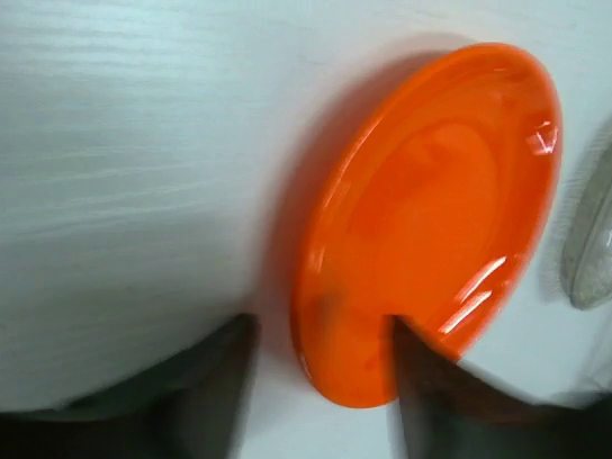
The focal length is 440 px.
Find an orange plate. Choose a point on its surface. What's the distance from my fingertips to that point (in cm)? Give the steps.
Where the fingertips would meet: at (316, 324), depth ≈ 14.9 cm
Orange plate: at (429, 216), depth ≈ 17.9 cm
Ahead = object depth − fingertip depth = 17.9 − 14.9 = 3.0 cm
Right of the fingertips ≈ 4.4 cm
Down from the fingertips ≈ -4.0 cm
Total distance = √(ahead² + right² + down²) = √(3.0² + 4.4² + (-4.0)²) = 6.7 cm
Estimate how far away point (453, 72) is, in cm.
13.9
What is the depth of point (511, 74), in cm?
15.7
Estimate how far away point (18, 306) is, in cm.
10.1
